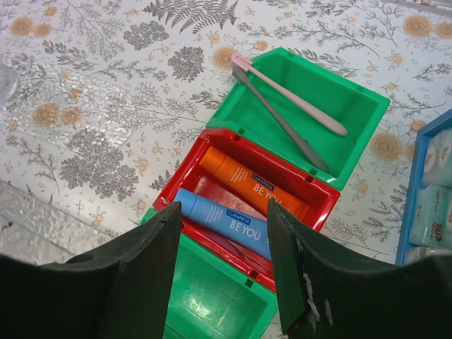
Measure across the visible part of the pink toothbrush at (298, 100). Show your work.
True size ≈ 18.1 cm
Opposite edges: (232, 55), (346, 133)
Apparent size = √((346 − 232)² + (133 − 55)²) = 138 px
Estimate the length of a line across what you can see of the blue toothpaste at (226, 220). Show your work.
True size ≈ 3.1 cm
Opposite edges: (219, 233), (232, 210)
Apparent size = √((232 − 219)² + (233 − 210)²) = 26 px
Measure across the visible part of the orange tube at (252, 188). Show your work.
True size ≈ 3.0 cm
Opposite edges: (246, 198), (259, 177)
Apparent size = √((259 − 246)² + (198 − 177)²) = 25 px
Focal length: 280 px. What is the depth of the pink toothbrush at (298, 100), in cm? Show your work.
Distance = focal length × true size / apparent size = 280 × 18.1 / 138 = 36.7 cm
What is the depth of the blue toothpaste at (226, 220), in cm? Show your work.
Distance = focal length × true size / apparent size = 280 × 3.1 / 26 = 33.4 cm
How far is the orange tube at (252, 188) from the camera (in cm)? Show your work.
Distance = focal length × true size / apparent size = 280 × 3.0 / 25 = 33.6 cm
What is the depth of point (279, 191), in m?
0.339
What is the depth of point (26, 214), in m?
0.386
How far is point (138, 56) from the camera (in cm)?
43.5
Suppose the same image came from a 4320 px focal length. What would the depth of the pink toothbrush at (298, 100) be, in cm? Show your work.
Distance = focal length × true size / apparent size = 4320 × 18.1 / 138 = 566.6 cm
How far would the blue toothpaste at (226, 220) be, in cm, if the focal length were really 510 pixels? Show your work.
Distance = focal length × true size / apparent size = 510 × 3.1 / 26 = 60.8 cm
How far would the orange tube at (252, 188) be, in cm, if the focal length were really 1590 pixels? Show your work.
Distance = focal length × true size / apparent size = 1590 × 3.0 / 25 = 190.8 cm
